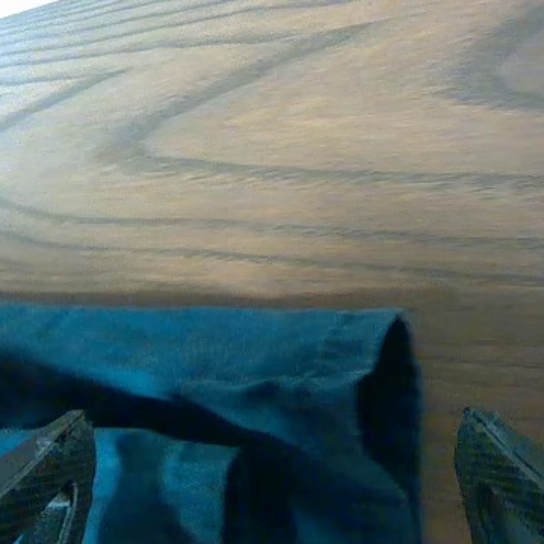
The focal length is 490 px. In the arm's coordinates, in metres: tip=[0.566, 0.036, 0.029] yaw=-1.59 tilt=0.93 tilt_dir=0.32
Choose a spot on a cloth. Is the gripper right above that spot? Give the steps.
Cloth: pixel (251, 405)
Where the gripper would land: (318, 459)
Offset right in the picture ~ -0.017 m
Offset up in the picture ~ 0.013 m
Picture right, in the arm's axes = (cos(yaw), sin(yaw)) = (cos(-1.59), sin(-1.59)) = (-0.019, -1.000)
Picture up, in the arm's axes = (-sin(yaw), cos(yaw)) = (1.000, -0.019)
Move = offset right * picture right + offset up * picture up = -0.017 * (-0.019, -1.000) + 0.013 * (1.000, -0.019) = (0.013, 0.017) m
New position = tip + move = (0.566, 0.036) + (0.013, 0.017) = (0.579, 0.053) m
Length of the move = sqrt(0.013**2 + 0.017**2) = 0.021 m
Lined up (within 0.02 m)? 0.021 >= 0.02, so no
